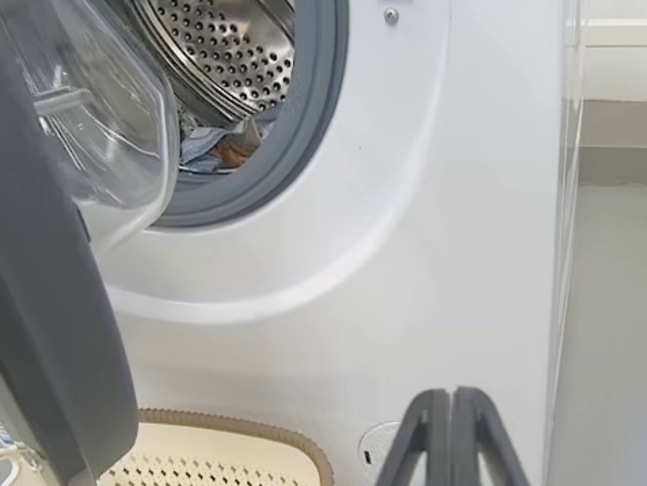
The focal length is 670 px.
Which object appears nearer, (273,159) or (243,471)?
(273,159)

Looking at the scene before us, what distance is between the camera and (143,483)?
1.975 ft

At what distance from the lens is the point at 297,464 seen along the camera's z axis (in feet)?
1.688

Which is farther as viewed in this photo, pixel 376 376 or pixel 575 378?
pixel 575 378

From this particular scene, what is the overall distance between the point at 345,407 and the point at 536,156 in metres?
0.263

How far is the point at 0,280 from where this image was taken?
0.189 metres

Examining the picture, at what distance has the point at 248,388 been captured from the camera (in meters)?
0.552

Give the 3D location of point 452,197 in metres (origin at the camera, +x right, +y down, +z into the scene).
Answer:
(0.078, -0.028, 0.399)

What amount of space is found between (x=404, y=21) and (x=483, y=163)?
0.089 metres

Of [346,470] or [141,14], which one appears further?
[141,14]

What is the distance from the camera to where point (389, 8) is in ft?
1.224

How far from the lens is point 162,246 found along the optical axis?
524mm

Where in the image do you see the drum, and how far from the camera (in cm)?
(201,16), 74.9 cm

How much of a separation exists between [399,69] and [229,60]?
15.78 inches

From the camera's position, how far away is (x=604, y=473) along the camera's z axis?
57.6cm

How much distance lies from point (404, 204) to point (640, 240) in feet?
2.138

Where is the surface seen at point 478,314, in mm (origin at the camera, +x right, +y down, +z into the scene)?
(104, 48, 435)

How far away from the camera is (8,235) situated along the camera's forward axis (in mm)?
188
